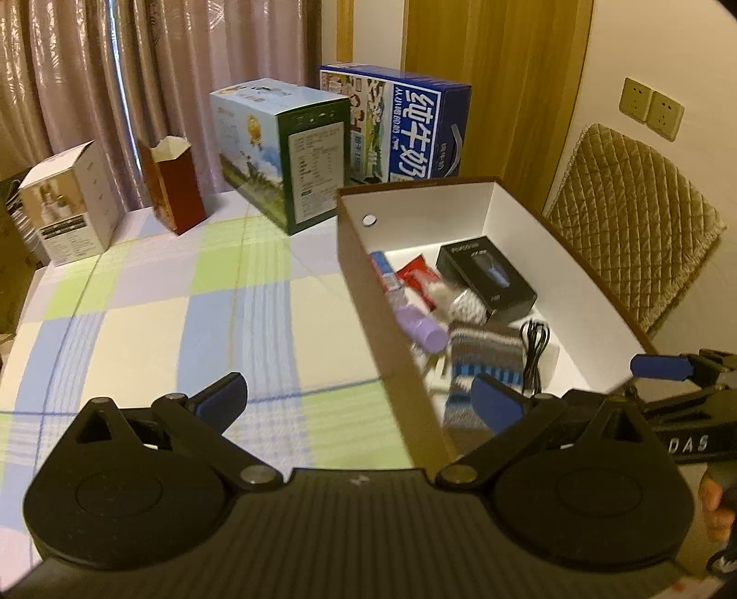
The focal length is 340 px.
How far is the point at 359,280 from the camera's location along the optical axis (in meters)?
0.375

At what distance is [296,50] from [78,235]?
109.9cm

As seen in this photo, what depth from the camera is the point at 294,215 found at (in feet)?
1.708

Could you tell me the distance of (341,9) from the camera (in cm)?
72.2

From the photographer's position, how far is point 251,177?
0.545m

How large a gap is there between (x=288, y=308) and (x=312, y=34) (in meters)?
1.211

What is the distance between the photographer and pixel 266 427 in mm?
325

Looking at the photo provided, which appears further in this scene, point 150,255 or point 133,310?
point 150,255

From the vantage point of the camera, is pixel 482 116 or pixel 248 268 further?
pixel 482 116

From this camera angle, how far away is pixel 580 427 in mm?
75

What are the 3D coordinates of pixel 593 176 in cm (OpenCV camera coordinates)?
(55.3, -27.7, 64.6)

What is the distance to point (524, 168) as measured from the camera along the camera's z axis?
797 millimetres

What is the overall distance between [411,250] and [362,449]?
0.998 ft

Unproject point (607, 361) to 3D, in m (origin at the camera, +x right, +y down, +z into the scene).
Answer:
(0.282, 0.078, 0.315)

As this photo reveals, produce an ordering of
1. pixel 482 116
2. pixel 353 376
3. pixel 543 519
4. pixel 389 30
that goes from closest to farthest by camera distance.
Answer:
pixel 543 519, pixel 353 376, pixel 389 30, pixel 482 116

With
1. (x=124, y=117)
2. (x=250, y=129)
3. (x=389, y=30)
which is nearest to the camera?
(x=250, y=129)

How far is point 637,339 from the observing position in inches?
10.58

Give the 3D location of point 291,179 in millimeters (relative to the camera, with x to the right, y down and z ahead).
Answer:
(-101, -166, 473)

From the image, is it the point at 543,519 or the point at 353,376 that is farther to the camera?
the point at 353,376

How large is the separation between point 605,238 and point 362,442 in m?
0.714

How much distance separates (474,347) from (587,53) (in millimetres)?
843

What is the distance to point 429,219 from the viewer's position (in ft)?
1.598

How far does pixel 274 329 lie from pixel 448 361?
0.211 metres
